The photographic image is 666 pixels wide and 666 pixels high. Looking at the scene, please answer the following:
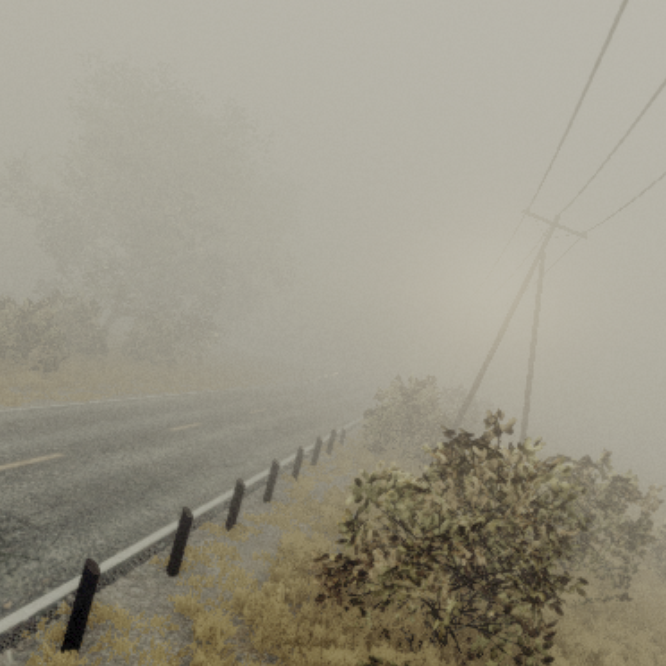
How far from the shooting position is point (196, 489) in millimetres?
13576

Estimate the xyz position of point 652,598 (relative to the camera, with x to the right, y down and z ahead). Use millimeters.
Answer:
(7892, 6534, 13704)

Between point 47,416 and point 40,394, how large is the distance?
3.61m

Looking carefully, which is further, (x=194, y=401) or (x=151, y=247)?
(x=151, y=247)

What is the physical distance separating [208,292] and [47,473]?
27689 millimetres

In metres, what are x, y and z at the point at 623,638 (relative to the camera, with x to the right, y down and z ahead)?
(5.67, 5.91, 10.87)

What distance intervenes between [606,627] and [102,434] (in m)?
13.0

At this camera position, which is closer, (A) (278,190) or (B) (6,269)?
(A) (278,190)

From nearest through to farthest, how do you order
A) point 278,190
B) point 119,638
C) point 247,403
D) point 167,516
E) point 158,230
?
point 119,638 → point 167,516 → point 247,403 → point 158,230 → point 278,190

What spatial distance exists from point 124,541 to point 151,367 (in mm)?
25516

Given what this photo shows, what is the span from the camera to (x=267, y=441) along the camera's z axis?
2083 centimetres

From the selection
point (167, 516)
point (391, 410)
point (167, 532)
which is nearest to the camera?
point (167, 532)

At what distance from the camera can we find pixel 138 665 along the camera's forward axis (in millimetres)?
7112

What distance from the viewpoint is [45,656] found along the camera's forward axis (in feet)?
22.1

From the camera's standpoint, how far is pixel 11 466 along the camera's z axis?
1200 cm

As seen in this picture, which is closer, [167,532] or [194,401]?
[167,532]

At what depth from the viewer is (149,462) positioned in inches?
574

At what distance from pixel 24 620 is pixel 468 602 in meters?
6.23

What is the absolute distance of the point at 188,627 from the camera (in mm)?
8167
